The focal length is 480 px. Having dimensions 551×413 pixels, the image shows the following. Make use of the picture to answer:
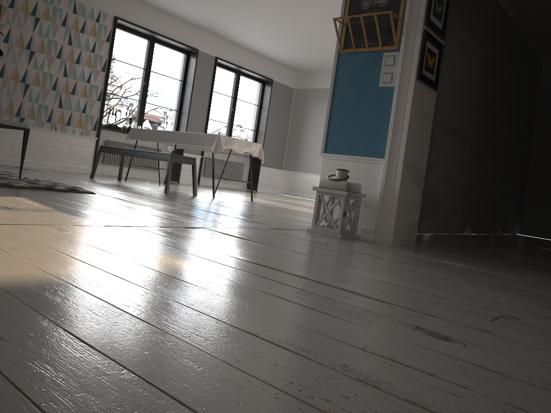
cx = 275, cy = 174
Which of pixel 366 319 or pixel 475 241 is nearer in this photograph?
pixel 366 319

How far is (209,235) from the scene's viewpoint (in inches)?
96.1

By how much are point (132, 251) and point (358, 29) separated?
268cm

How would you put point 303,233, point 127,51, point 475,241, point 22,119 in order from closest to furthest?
point 303,233, point 475,241, point 22,119, point 127,51

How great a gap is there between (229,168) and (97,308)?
953cm

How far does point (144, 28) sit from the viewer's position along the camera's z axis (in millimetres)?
8267

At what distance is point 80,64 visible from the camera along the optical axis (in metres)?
7.49

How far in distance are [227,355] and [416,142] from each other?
2891 millimetres

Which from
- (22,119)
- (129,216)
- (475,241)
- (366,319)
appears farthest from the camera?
(22,119)

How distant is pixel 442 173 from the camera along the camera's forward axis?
516cm

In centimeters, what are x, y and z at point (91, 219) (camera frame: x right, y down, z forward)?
(-93, 23, 241)

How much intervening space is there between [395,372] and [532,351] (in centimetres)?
50

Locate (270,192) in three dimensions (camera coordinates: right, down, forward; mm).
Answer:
(-122, 449, 11373)

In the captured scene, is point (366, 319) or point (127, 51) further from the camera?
point (127, 51)

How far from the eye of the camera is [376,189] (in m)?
3.47

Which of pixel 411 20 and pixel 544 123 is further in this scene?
pixel 544 123

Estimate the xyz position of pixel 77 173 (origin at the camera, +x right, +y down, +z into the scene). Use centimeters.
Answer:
(-293, 0, 703)

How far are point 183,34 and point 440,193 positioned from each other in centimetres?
590

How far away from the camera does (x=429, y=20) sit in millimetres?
3405

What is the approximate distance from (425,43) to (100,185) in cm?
358

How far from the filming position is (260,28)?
28.3 ft

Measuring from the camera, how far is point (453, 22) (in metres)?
4.94

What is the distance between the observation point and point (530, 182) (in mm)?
8258
